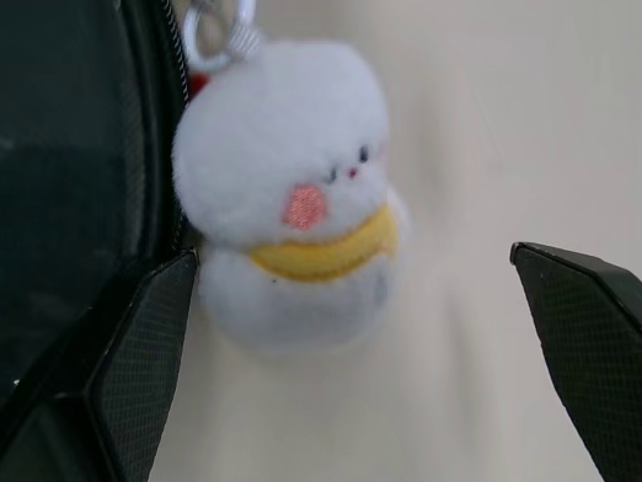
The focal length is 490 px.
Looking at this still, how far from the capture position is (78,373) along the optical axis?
0.060 m

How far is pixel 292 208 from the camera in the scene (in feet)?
0.301

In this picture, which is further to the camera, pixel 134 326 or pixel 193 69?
pixel 193 69

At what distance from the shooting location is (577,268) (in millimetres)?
83

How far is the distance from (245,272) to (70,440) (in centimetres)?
4.5

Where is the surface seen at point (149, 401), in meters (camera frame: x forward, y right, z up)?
(0.075, -0.027, -0.025)

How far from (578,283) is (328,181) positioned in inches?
1.82

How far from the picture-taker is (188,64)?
108 millimetres

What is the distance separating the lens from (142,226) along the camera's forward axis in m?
0.106

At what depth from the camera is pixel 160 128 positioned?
0.106m

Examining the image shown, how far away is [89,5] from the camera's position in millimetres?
100

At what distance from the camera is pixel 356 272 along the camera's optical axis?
107 mm

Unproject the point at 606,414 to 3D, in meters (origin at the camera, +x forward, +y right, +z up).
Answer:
(0.075, 0.043, -0.026)

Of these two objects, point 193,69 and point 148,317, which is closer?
point 148,317

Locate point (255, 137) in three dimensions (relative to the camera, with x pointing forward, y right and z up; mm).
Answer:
(93, -13, 20)

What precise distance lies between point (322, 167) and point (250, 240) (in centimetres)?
2.0

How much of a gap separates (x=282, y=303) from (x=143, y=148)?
0.046 meters

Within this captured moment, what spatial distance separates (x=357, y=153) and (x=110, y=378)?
57 millimetres

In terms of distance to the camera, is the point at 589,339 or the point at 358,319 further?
the point at 358,319

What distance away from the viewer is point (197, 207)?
95 millimetres

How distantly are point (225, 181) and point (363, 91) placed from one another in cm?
3.2
